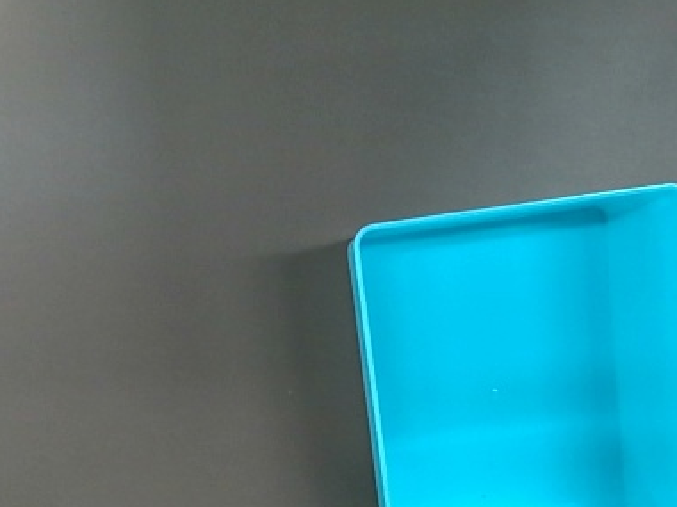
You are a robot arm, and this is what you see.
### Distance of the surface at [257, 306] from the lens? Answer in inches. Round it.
22 in.

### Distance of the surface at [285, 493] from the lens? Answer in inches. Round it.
23 in.

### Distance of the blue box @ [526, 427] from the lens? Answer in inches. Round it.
24 in.

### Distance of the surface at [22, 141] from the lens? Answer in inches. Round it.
21 in.

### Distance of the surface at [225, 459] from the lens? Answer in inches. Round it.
22 in.

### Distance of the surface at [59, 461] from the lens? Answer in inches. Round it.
22 in.

